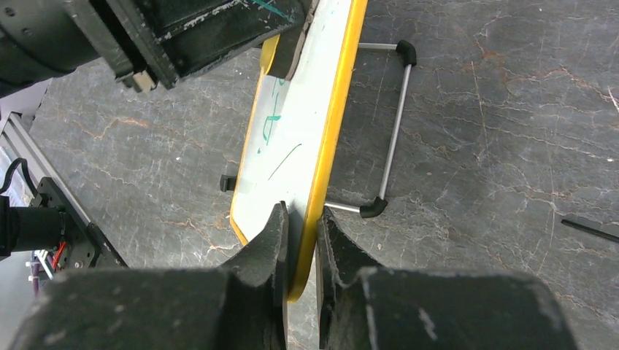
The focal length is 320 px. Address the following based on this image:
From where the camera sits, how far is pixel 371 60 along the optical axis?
11.58 inches

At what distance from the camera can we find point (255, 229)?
0.21 meters

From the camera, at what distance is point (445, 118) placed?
0.851ft

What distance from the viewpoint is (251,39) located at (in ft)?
0.57

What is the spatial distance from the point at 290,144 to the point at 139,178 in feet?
1.10

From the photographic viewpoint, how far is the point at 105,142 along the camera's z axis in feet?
1.53

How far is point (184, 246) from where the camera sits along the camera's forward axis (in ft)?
1.22

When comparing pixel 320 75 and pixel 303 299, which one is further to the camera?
pixel 303 299

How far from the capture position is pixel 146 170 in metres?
0.42

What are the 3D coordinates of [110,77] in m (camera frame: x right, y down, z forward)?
(-0.303, -0.151, 0.480)

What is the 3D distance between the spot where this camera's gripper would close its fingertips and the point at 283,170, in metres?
0.03

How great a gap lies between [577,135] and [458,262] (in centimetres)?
12.2

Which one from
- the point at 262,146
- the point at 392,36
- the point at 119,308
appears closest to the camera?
the point at 119,308

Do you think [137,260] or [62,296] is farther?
[137,260]

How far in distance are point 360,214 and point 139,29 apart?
0.21 m

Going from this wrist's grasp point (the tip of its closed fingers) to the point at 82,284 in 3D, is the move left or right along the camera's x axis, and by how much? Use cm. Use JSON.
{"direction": "left", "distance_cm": 2.2}

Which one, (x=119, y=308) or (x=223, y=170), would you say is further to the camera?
(x=223, y=170)

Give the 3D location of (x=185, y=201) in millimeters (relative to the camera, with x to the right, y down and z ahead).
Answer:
(-147, 31, 379)

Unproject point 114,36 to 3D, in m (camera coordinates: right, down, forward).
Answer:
(-0.090, -0.065, 0.145)

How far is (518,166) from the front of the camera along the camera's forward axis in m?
0.23

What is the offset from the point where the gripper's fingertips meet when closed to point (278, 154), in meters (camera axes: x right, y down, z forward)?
(-0.016, -0.030, 0.037)

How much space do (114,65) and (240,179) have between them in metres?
0.15

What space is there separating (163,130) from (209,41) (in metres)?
0.28

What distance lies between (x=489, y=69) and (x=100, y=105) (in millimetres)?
522

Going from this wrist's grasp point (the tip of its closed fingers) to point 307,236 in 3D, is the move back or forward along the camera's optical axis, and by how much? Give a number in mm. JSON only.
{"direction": "back", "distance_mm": 26}

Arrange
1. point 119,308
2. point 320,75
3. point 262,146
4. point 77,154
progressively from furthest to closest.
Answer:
point 77,154, point 262,146, point 320,75, point 119,308

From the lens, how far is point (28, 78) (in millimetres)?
162
